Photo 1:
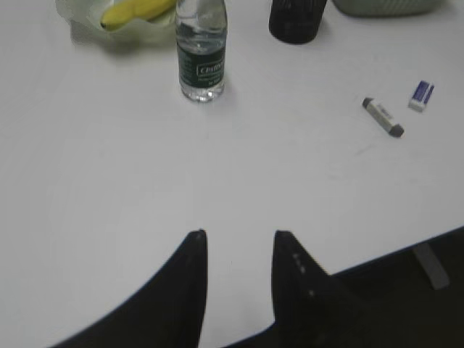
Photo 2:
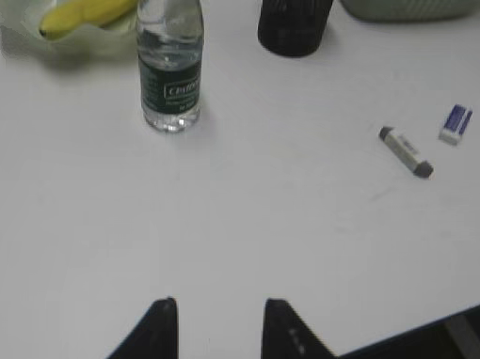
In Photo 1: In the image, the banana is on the left.
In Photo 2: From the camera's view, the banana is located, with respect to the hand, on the left.
